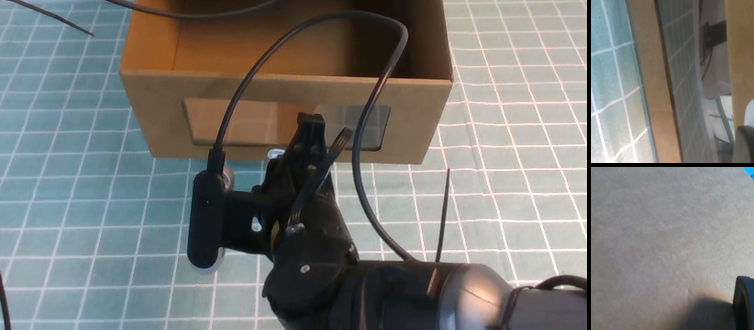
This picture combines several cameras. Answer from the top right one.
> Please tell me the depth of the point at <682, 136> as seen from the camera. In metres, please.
Close to 0.299 metres.
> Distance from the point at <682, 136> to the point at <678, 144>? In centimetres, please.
Just about 1.1 centimetres.
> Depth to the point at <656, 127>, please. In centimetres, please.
Looks like 31.0 centimetres.
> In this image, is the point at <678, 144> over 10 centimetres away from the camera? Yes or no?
Yes
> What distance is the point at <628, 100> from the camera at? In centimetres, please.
Somewhere near 30.1 centimetres.
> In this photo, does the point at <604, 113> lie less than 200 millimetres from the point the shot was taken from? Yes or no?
No
